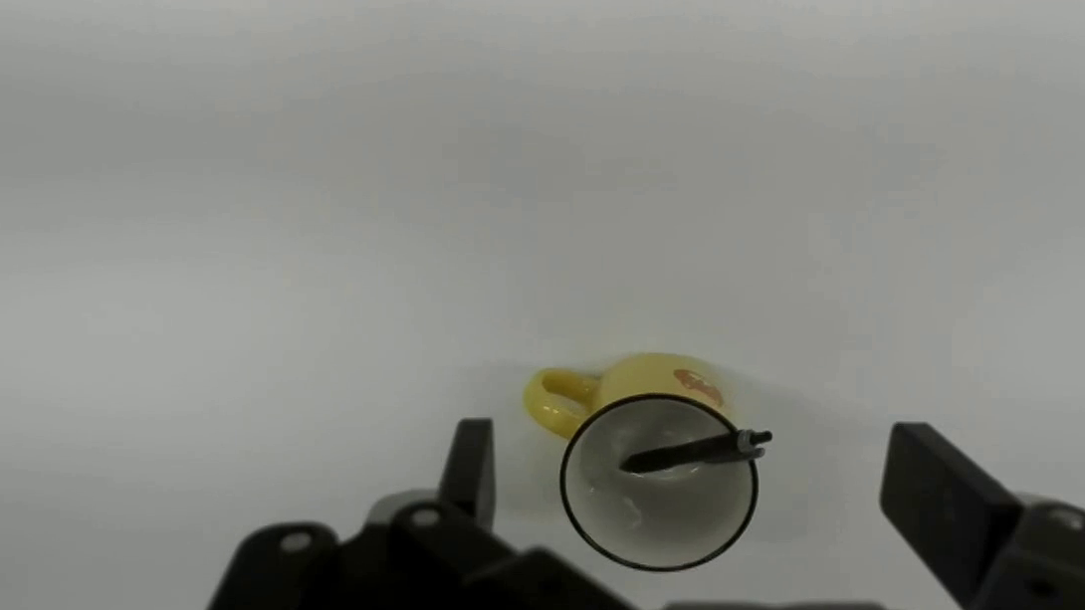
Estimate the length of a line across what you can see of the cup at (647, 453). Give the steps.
Real size ~ 11.4 cm
Edge pixels: (614, 365), (690, 567)
Size in pixels = sqrt((690 - 614)**2 + (567 - 365)**2) = 216 px
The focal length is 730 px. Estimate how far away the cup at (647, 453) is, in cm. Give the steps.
Distance = focal length * real size / size in pixels = 730 * 11.4 / 216 = 38.5 cm
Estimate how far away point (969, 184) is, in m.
0.371
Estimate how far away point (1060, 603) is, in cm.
8.9
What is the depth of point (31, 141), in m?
0.425
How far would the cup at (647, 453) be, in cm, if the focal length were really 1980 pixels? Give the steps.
Distance = focal length * real size / size in pixels = 1980 * 11.4 / 216 = 104.5 cm
